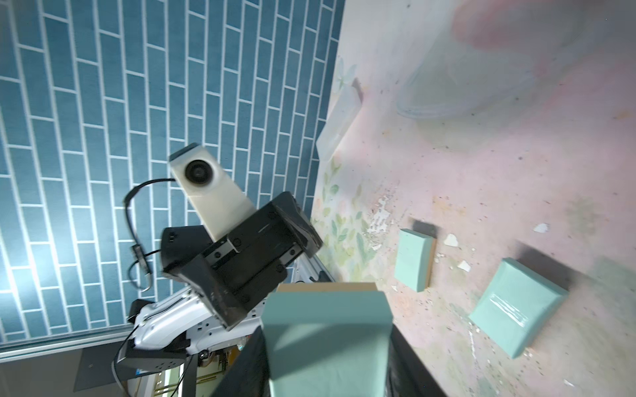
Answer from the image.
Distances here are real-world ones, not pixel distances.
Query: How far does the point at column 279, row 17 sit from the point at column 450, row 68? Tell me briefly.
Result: Looks like 476 mm.
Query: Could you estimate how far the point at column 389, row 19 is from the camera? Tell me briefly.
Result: About 450 mm from the camera.
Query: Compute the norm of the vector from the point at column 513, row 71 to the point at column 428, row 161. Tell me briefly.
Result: It's about 137 mm.
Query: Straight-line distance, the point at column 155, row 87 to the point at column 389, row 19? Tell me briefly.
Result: That's roughly 545 mm.
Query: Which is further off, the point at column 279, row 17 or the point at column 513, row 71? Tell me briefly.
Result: It's the point at column 279, row 17.
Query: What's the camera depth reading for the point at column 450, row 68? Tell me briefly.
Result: Approximately 331 mm.
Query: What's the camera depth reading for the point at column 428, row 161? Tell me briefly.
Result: Roughly 357 mm.
